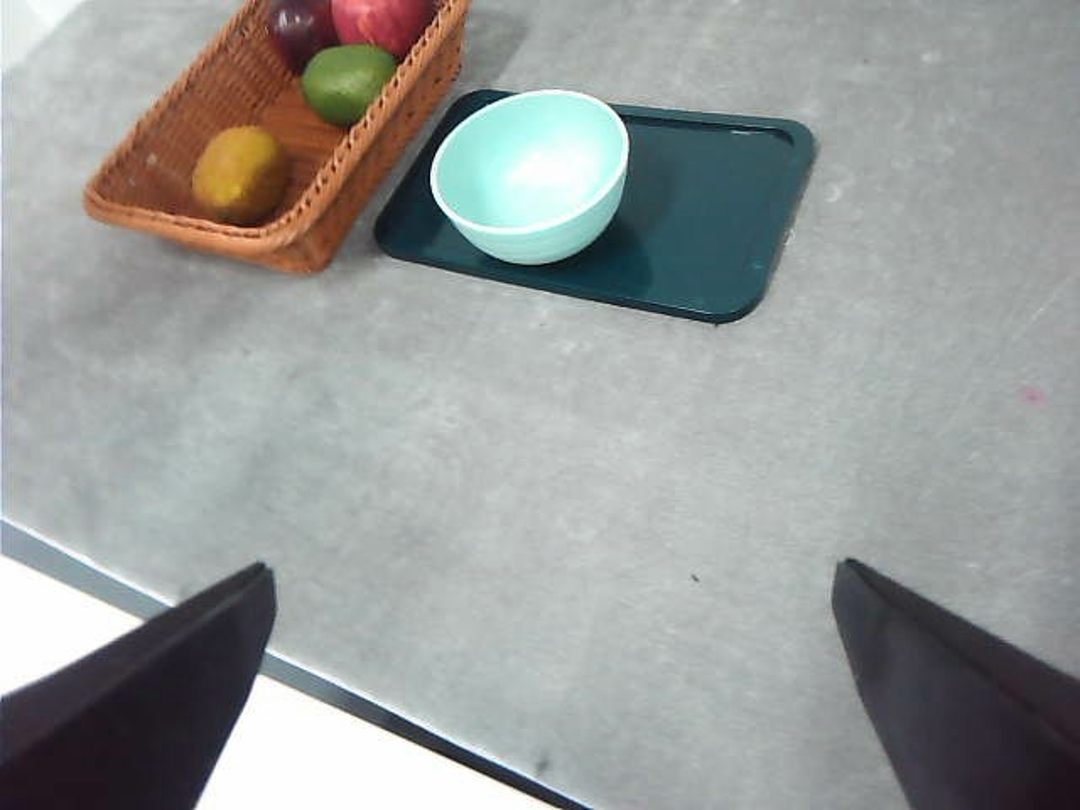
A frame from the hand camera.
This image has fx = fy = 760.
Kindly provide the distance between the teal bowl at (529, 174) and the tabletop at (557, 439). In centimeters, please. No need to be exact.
I'd say 19 centimeters.
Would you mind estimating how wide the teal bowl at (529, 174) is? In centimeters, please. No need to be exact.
That'd be about 12 centimeters.
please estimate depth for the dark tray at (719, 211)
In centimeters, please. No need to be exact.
That's 47 centimeters.
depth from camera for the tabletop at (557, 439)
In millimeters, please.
416 millimeters or so.
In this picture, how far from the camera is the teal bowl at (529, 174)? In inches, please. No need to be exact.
Maybe 20 inches.
